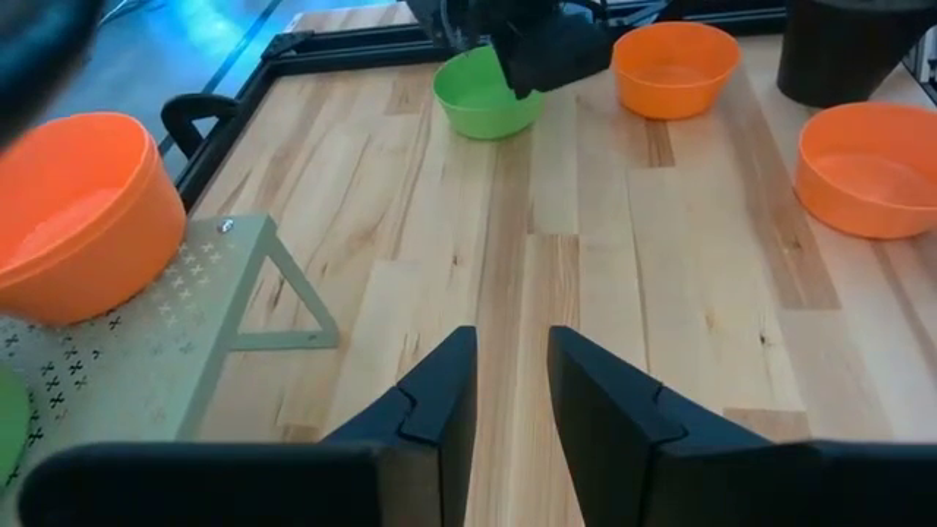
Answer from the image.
The distance from the fingertips to the green bowl at (489, 116) is 39.4 cm.
